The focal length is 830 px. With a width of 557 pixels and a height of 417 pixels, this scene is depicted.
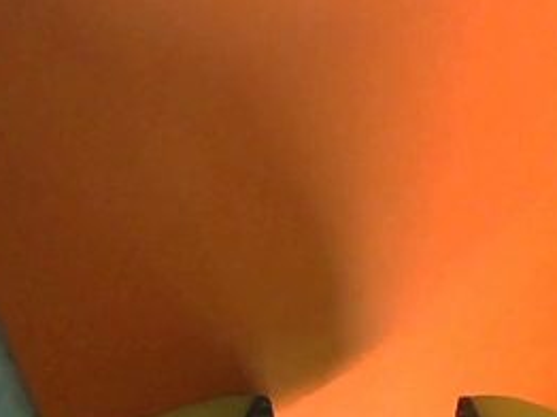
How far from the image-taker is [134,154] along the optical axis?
7.7 centimetres

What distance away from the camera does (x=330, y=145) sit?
0.296 feet

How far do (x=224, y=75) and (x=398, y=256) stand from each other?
3.6 cm

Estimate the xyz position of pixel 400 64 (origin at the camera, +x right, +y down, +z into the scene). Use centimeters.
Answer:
(1.4, -1.6, 9.2)

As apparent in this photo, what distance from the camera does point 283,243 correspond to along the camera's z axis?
0.300 ft

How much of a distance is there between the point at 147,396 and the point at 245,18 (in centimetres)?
4.0

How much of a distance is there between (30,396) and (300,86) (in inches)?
1.54

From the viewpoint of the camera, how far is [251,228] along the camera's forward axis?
0.289 ft

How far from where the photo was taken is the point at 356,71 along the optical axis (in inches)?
3.47

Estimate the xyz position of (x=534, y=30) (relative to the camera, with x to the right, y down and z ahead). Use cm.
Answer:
(3.3, -2.3, 10.2)

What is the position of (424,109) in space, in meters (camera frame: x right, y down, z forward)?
(0.017, -0.012, 0.096)

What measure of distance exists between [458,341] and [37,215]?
0.209ft

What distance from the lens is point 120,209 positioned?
0.078 m

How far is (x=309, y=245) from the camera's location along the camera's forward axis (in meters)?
0.094

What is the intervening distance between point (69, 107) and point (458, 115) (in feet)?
0.160

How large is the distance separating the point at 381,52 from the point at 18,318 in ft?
0.148

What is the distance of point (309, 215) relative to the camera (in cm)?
9.2

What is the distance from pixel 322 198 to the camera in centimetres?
9.2
